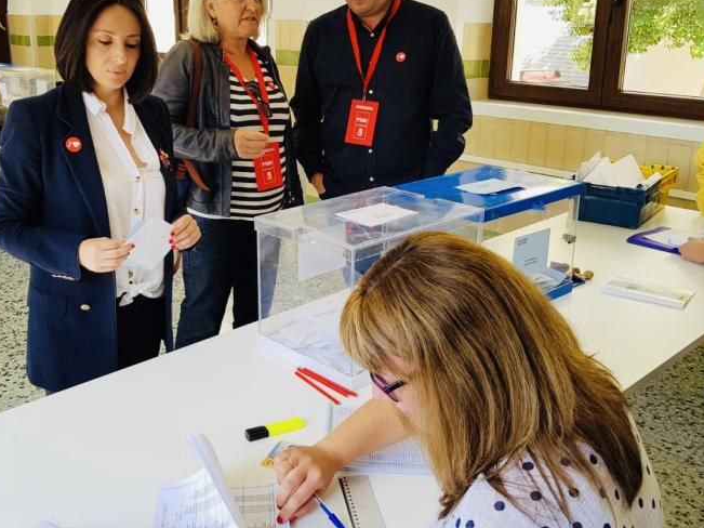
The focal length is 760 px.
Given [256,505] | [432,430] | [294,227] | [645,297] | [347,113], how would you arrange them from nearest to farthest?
[432,430], [256,505], [294,227], [645,297], [347,113]

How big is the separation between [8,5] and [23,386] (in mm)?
5178

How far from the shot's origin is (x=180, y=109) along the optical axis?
7.43ft

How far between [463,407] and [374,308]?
136mm

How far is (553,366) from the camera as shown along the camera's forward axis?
806mm

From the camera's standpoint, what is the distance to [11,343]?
3234 mm

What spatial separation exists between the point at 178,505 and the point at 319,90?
6.09 feet

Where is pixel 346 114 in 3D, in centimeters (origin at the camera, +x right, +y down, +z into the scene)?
(-2, -51, 260)

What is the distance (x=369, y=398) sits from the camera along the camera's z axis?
148 centimetres

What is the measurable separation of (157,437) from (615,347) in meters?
1.02

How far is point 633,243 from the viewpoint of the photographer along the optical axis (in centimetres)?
247

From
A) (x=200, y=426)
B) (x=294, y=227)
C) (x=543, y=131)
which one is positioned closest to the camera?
(x=200, y=426)

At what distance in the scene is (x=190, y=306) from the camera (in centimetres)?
240

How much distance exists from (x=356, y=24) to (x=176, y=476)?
71.6 inches

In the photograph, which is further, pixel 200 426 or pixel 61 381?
pixel 61 381

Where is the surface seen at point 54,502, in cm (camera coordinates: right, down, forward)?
(-44, 35, 112)

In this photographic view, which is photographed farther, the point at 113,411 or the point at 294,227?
the point at 294,227

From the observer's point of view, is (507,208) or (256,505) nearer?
(256,505)

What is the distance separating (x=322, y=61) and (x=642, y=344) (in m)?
1.45

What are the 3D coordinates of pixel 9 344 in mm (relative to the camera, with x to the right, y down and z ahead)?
(-1479, 348, 3222)

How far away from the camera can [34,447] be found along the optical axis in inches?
49.5

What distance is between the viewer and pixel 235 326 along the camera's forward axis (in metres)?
2.48

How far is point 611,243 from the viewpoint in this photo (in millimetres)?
2470
